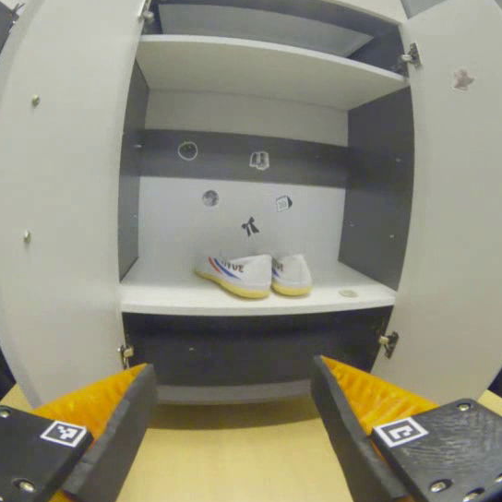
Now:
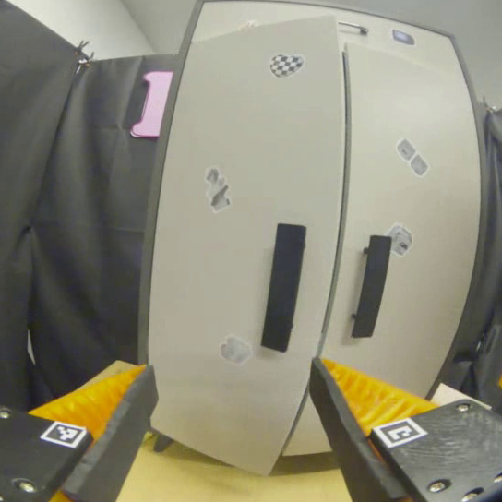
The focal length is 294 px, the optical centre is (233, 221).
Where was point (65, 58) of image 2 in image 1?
out of view
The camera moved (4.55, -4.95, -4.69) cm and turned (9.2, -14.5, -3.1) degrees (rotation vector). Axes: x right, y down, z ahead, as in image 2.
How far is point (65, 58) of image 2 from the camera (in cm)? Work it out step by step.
In image 1: out of view, so can't triangulate
Estimated depth ≈ 101.5 cm
